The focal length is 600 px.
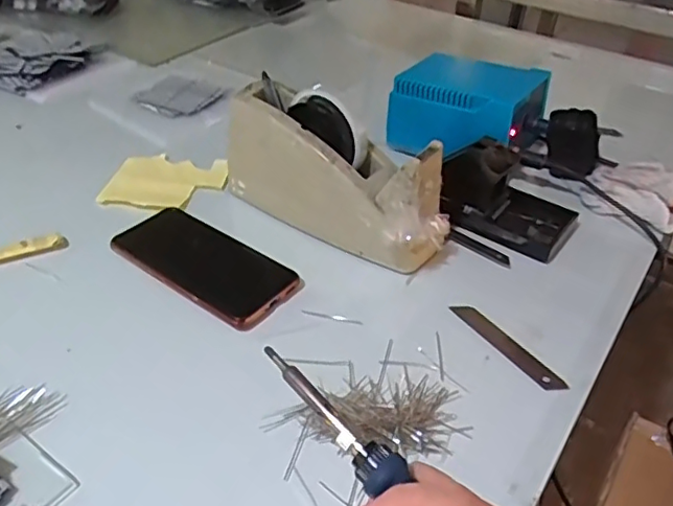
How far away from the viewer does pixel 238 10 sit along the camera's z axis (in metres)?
1.00

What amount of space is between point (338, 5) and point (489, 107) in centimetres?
65.2

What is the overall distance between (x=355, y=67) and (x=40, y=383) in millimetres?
831

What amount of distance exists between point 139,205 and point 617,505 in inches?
22.52

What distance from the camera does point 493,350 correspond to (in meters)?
0.45

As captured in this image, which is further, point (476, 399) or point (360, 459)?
point (476, 399)

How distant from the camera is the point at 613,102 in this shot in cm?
104.4

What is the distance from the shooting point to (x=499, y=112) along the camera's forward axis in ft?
1.96

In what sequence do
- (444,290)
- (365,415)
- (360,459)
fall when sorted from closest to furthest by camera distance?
(360,459) < (365,415) < (444,290)

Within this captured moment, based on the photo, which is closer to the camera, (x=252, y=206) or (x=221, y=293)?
(x=221, y=293)

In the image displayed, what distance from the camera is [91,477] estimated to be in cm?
36.1

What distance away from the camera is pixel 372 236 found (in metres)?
0.52

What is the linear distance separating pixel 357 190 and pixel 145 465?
270mm

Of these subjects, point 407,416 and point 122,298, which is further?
point 122,298

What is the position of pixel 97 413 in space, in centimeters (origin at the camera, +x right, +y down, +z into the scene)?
(-15.8, 10.6, 39.7)

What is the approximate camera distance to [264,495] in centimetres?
35.8

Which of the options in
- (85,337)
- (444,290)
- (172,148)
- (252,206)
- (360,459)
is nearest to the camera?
(360,459)

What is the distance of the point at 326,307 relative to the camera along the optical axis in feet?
1.56

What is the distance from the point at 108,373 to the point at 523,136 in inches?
18.57

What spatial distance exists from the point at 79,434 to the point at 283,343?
14.9 cm

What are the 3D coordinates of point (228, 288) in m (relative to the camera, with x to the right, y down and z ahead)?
(-0.087, 0.028, 0.483)

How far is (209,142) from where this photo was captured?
2.241 feet

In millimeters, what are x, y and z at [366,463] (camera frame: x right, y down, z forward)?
(14, 97, 277)
